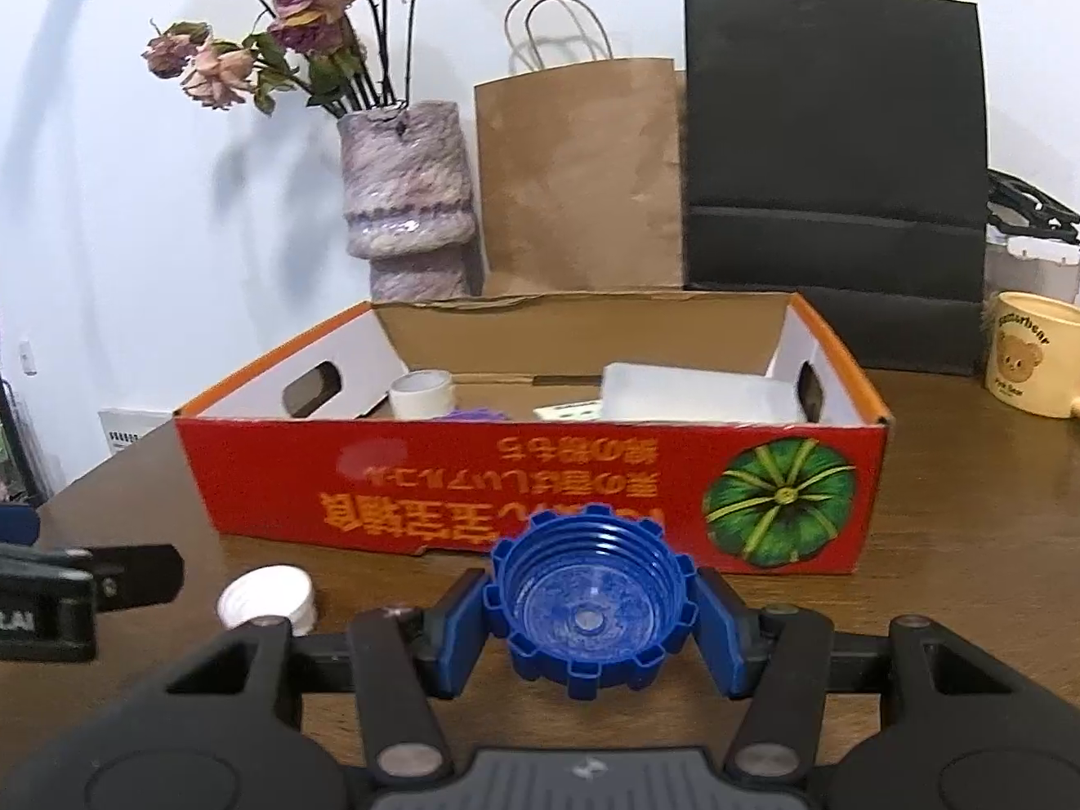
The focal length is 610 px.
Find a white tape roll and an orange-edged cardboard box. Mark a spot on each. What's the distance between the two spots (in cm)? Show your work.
White tape roll: at (419, 396), depth ≈ 38.1 cm
Orange-edged cardboard box: at (296, 451), depth ≈ 24.2 cm
Gap in the image plane ≈ 3.7 cm
Depth gap = 38.1 - 24.2 = 13.9 cm
Distance = sqrt(gap in the image plane^2 + depth gap^2) = sqrt(3.7^2 + 13.9^2) = 14.4 cm
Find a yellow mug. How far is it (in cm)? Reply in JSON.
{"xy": [1041, 362], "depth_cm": 35.0}
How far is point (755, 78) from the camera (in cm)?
40.1
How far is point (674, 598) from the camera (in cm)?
13.2
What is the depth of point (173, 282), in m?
0.768
